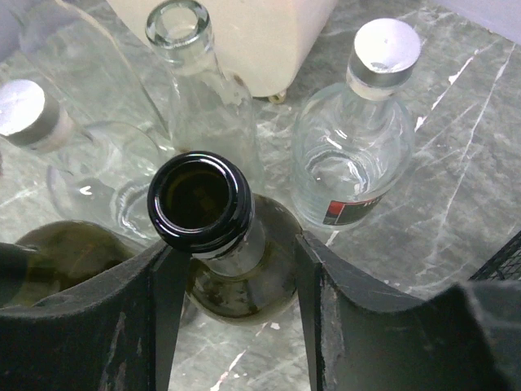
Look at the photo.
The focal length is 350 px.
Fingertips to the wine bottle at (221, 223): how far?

Around 5.9 centimeters.

